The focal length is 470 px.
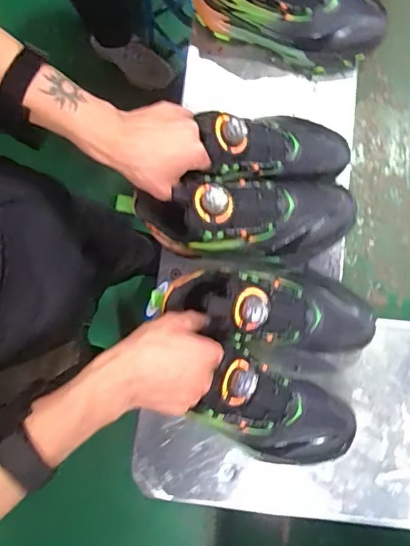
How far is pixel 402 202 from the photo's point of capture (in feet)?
2.041

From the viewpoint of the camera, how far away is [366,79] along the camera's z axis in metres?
0.634

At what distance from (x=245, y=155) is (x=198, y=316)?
18.7 centimetres

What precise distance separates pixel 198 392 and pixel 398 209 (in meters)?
0.375

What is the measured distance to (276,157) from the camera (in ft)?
1.755

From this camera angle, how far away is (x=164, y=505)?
1.413 meters

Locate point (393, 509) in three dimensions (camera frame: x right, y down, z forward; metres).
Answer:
(0.224, 0.274, 0.550)

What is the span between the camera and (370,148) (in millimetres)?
634

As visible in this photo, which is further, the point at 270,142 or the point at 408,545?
the point at 408,545

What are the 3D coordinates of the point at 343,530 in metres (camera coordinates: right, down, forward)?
(0.374, 0.673, 1.266)

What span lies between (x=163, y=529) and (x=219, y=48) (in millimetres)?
1248

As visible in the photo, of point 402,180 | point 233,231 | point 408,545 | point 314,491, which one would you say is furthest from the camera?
point 408,545

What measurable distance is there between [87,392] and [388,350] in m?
0.359

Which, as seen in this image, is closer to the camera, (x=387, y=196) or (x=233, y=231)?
(x=233, y=231)

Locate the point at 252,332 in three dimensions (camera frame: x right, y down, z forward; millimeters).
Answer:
(55, 62, 511)

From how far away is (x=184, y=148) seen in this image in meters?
0.475

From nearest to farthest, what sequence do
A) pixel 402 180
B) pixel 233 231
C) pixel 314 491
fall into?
pixel 233 231, pixel 314 491, pixel 402 180

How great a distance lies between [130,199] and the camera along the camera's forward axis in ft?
1.727

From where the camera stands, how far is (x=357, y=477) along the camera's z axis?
560 mm

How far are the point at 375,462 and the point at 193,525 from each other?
3.110 feet

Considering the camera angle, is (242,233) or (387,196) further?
(387,196)

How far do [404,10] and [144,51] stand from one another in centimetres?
89.3

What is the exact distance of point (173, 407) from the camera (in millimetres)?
462
